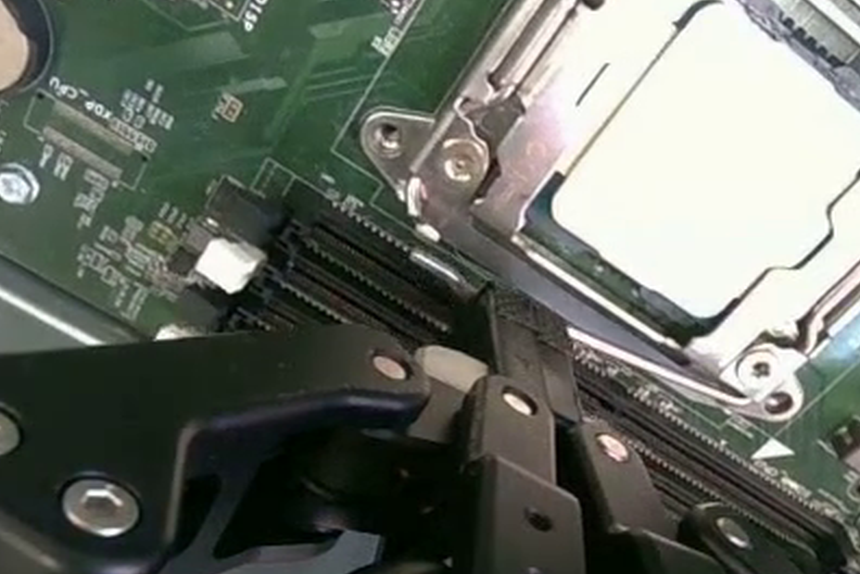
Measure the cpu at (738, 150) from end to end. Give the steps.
True span ≈ 4.4 cm
Edge pixels: (632, 278), (808, 66)
Span in pixels = √((808 - 632)² + (278 - 66)²) = 276 px
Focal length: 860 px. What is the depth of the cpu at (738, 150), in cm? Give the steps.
Distance = focal length × true span / span in pixels = 860 × 4.4 / 276 = 13.7 cm
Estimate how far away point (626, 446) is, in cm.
13.6
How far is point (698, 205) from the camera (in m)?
0.15
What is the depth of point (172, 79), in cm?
14.9
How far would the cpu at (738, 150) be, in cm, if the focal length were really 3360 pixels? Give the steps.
Distance = focal length × true span / span in pixels = 3360 × 4.4 / 276 = 53.6 cm
